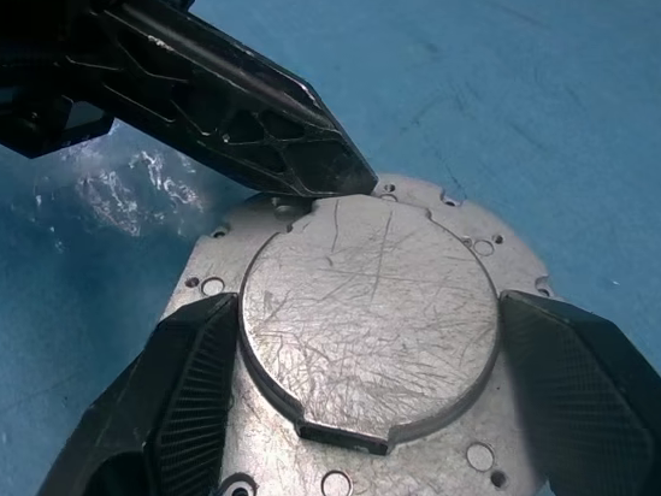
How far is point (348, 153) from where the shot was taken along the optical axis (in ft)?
0.387

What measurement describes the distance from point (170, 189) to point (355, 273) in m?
0.106

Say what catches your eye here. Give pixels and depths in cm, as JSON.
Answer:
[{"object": "lid", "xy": [370, 314], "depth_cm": 10.1}]

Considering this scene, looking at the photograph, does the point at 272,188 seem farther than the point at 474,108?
No

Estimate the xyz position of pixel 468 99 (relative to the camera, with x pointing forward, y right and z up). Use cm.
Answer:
(24.3, 7.0, 7.5)

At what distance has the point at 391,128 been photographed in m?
0.222

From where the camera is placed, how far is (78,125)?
0.120 m

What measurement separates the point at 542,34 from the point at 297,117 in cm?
24.3

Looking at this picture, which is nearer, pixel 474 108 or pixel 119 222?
pixel 119 222

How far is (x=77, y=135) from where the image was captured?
123mm

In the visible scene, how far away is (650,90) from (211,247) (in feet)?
0.891

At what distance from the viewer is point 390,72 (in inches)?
9.70

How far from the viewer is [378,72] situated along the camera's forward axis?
0.245 metres

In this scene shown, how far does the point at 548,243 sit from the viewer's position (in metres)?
0.193

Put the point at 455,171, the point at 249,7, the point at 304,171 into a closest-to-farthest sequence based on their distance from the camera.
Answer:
the point at 304,171, the point at 455,171, the point at 249,7

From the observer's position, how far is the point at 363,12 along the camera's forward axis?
270 millimetres

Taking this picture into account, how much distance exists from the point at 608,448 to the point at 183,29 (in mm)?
110

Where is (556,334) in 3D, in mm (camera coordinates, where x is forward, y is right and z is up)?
(83, 39, -15)
